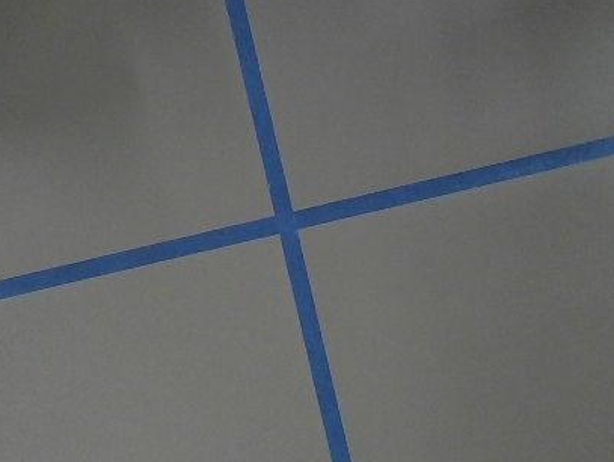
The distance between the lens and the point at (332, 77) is 39.0 centimeters.
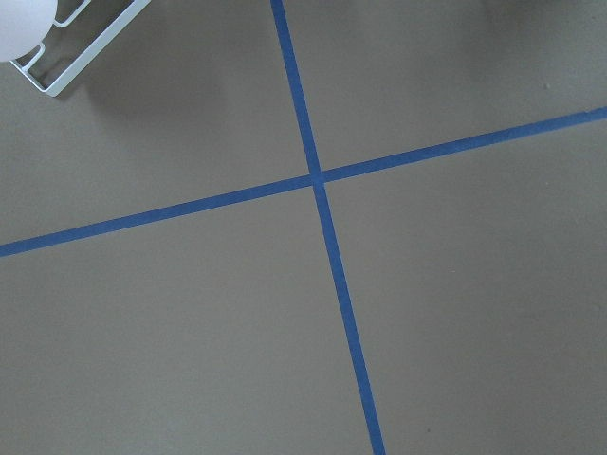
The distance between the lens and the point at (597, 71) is 37.8 centimeters.
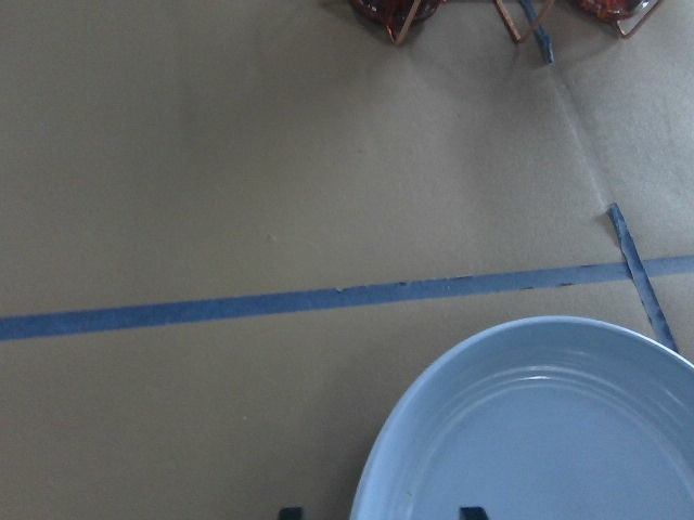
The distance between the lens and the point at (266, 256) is 23.4 centimeters.
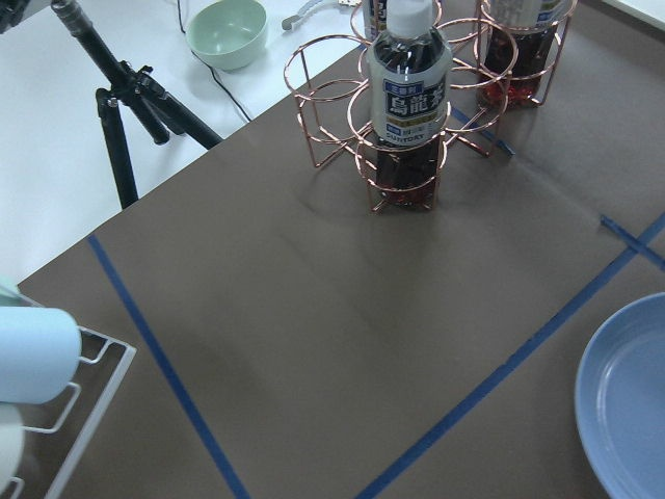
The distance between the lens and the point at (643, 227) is 44.2 centimeters.
